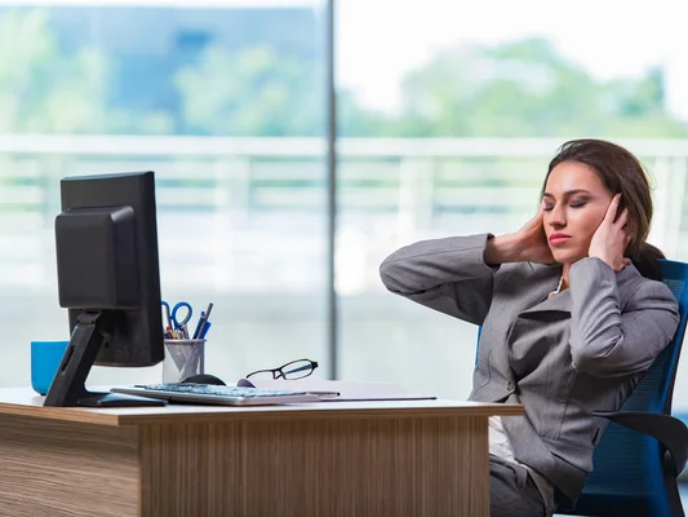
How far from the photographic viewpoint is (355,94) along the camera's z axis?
24.5ft

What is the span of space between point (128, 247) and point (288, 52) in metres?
4.14

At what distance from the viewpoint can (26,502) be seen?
3464mm

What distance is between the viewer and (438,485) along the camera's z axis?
325cm

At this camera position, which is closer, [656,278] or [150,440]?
[150,440]

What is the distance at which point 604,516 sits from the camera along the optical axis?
13.3 feet

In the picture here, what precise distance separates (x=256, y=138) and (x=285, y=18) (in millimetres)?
446

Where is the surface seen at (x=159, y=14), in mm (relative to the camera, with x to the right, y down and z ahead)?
(-660, -870, 7337)

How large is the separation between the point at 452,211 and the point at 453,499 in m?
4.33

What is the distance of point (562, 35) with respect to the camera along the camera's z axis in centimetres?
763

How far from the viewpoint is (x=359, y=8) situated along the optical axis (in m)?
7.45

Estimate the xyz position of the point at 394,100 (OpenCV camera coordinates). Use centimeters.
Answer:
(18, -58, 751)

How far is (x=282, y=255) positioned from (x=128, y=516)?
4.45 meters

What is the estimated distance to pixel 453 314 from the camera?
4.64 metres

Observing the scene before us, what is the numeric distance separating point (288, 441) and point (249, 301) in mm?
4317

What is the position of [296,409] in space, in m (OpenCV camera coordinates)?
(-0.07, 0.23, 3.10)

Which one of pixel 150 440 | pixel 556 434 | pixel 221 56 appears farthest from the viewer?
pixel 221 56

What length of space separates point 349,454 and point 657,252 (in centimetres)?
128

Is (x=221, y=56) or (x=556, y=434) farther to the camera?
(x=221, y=56)

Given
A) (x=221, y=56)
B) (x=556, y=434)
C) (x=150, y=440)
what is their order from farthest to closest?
1. (x=221, y=56)
2. (x=556, y=434)
3. (x=150, y=440)

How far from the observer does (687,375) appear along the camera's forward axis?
7820 mm

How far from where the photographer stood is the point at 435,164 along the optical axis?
7575mm

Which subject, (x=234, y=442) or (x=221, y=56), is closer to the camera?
(x=234, y=442)
